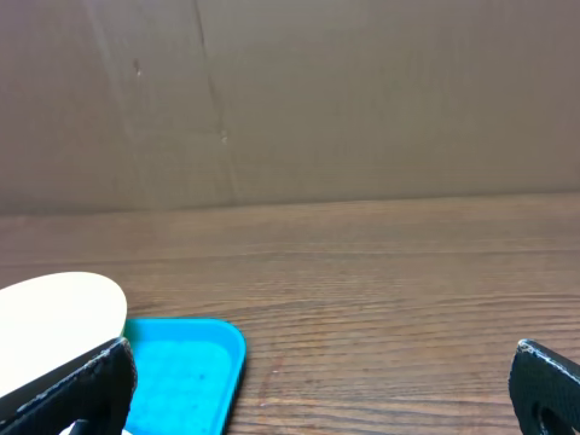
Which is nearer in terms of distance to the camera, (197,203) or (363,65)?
(363,65)

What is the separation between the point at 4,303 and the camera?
40.5cm

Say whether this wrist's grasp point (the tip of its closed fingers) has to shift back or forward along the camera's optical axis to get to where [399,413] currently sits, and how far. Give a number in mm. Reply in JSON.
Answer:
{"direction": "forward", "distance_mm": 184}

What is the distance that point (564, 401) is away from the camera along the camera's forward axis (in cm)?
7.0

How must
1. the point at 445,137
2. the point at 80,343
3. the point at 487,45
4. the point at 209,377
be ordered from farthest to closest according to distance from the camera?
1. the point at 445,137
2. the point at 487,45
3. the point at 80,343
4. the point at 209,377

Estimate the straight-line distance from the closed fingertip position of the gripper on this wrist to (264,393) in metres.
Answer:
0.242

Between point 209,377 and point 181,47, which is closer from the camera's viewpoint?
point 209,377

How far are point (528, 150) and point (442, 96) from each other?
15.8cm

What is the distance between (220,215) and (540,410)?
0.577 meters

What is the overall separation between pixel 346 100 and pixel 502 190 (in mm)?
282

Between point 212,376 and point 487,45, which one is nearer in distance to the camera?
point 212,376

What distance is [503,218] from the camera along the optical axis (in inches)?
20.49

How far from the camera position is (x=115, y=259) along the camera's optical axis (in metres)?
0.540

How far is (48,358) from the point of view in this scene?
36.0 centimetres

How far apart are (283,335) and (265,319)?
0.032 m

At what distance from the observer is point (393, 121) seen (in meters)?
0.559

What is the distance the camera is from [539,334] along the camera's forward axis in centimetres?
32.7

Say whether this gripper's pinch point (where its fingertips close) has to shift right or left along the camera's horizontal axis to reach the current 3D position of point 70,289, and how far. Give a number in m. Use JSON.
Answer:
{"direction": "left", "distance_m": 0.227}

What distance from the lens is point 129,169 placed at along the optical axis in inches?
25.60

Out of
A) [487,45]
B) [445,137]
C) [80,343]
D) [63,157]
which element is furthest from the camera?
[63,157]

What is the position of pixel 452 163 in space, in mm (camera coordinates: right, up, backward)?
(247, 82, -577)

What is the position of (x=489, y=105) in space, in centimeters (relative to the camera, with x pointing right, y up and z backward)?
(28.3, 15.8, -53.1)

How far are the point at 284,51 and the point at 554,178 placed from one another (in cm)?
44.5

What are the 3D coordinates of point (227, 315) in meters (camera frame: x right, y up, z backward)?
(-0.062, -0.100, -0.403)

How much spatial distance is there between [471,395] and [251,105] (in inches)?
18.03

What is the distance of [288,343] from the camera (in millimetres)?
356

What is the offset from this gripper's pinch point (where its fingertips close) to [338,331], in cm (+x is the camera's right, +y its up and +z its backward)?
(3.9, -7.2, -26.8)
